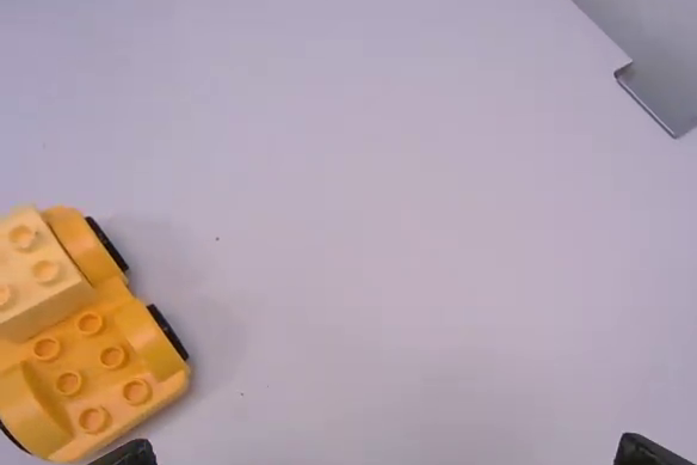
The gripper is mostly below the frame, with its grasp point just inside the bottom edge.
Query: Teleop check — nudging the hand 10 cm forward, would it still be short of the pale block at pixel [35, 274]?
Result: no
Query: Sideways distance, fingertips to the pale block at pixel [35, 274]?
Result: Seen from the wrist camera, the pale block at pixel [35, 274] is offset from the fingertips by 0.120 m to the left.
